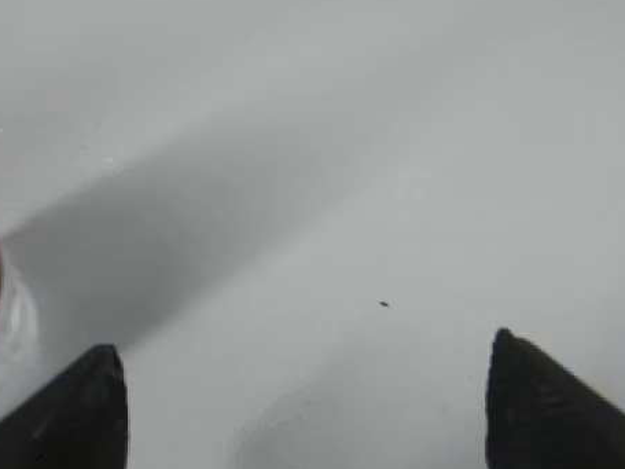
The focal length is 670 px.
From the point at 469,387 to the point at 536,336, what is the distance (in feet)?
0.087

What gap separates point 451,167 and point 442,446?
0.329 feet

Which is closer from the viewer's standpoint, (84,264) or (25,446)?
(25,446)

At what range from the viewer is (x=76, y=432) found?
9.5 centimetres

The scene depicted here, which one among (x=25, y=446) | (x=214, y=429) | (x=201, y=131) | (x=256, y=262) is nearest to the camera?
(x=25, y=446)

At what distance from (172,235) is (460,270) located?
0.092 m

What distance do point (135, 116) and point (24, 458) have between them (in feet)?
0.626

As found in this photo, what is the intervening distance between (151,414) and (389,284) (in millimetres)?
78

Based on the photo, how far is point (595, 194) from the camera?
0.739ft

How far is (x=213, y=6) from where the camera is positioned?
0.299m

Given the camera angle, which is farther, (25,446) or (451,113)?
(451,113)

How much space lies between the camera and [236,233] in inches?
8.59

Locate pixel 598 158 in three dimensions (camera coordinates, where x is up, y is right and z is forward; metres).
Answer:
(0.026, 0.099, 0.235)

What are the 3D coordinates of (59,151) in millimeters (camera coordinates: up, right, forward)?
(30, -91, 244)

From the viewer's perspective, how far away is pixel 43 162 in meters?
0.241

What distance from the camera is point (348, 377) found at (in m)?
0.185

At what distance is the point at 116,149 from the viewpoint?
0.244m

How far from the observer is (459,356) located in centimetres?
18.8

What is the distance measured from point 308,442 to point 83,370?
0.084 meters

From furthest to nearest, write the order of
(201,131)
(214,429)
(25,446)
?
(201,131) → (214,429) → (25,446)

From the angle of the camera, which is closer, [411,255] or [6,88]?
[411,255]

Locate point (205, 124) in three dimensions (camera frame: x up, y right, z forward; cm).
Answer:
(4.1, -4.0, 25.1)

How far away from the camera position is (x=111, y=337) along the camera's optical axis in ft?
0.640
